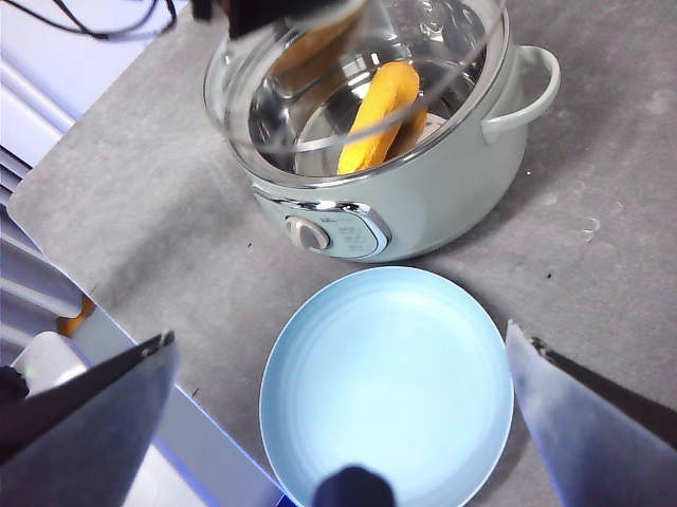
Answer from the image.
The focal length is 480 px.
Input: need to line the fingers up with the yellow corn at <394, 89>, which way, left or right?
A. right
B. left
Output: A
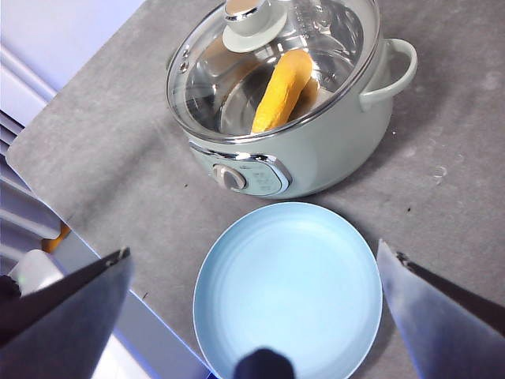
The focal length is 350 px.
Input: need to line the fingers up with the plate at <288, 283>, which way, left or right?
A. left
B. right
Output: B
